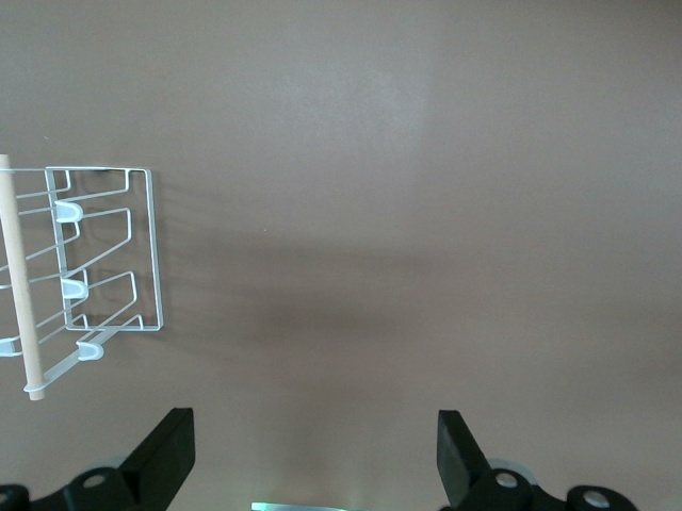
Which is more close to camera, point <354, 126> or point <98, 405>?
Point <354, 126>
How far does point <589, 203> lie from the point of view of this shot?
564mm
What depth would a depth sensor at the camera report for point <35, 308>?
582mm
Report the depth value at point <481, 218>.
566mm
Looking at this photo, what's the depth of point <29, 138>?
526mm
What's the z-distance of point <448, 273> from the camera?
584mm
